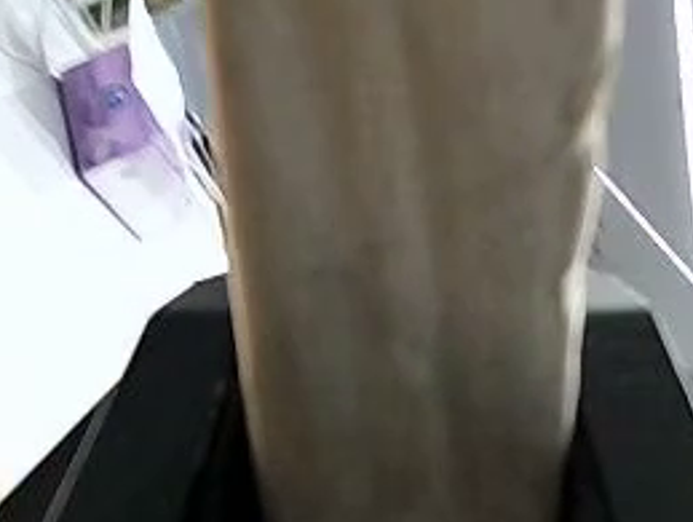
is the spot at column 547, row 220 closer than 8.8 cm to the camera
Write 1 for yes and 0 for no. 1
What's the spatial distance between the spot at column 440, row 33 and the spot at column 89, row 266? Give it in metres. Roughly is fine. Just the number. 0.52
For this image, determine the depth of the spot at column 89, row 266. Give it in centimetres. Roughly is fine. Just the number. 54
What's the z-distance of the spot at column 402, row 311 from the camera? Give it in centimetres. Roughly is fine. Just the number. 6
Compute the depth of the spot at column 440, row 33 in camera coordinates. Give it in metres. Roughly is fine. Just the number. 0.05
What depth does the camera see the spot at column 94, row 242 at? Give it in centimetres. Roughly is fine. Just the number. 57
